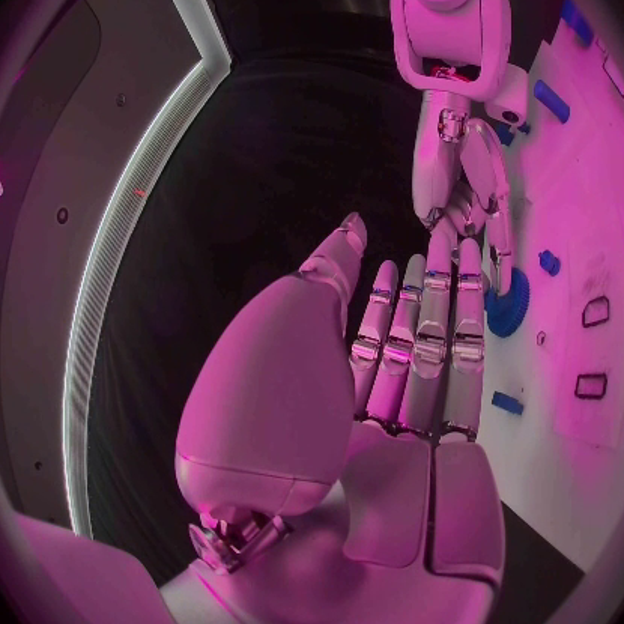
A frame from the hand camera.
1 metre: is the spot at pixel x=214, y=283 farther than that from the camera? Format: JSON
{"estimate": false}
